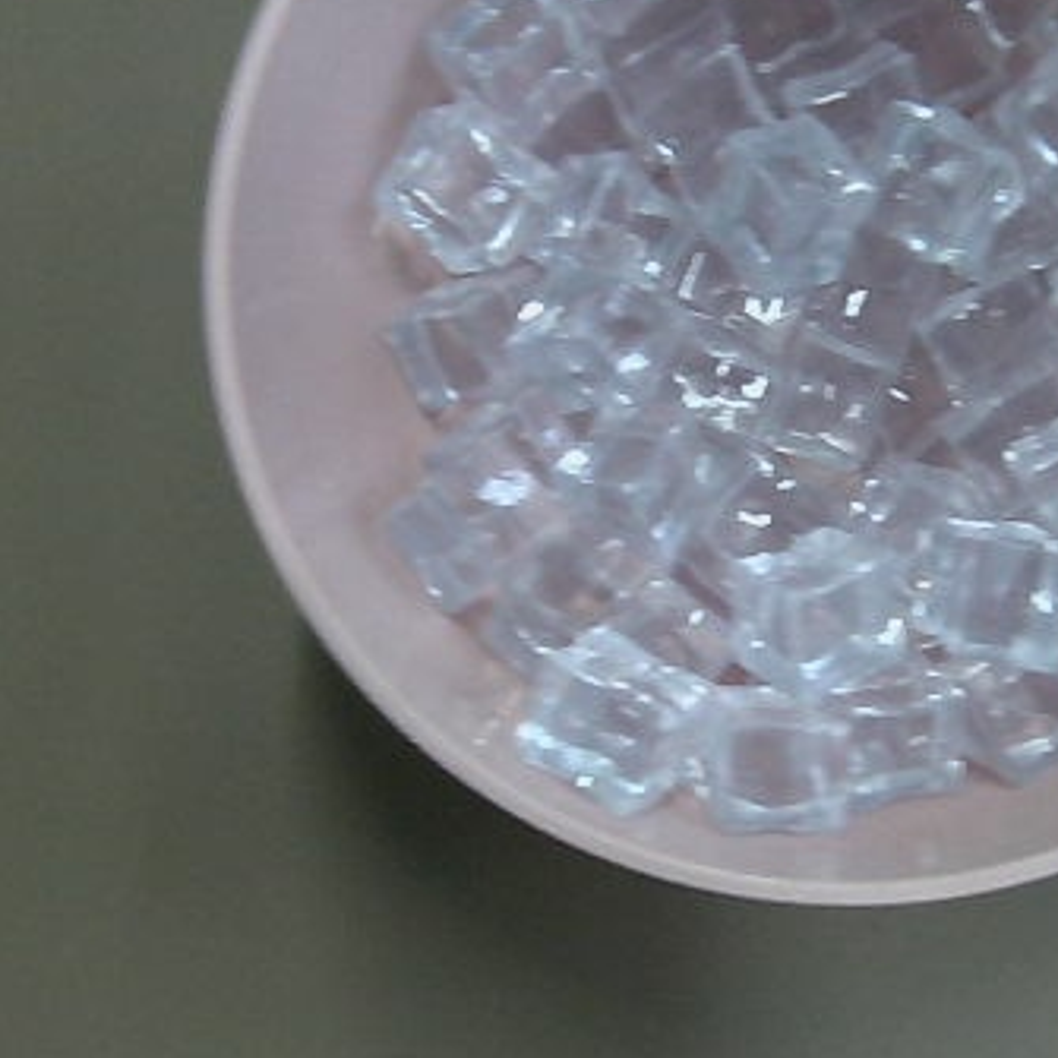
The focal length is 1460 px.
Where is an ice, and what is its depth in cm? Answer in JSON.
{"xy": [607, 727], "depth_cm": 24.4}
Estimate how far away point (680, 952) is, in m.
0.320
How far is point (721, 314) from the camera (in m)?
0.277
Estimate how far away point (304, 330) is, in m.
0.247
